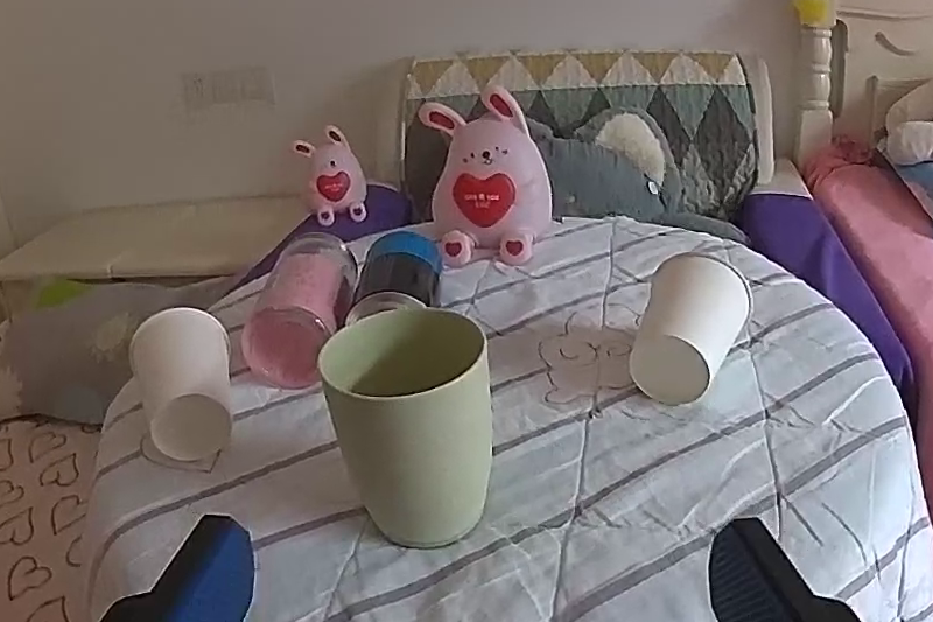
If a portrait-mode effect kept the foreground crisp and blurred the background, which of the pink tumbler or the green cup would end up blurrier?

the pink tumbler

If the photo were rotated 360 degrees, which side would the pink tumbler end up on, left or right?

left

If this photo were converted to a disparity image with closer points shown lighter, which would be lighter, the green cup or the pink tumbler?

the green cup

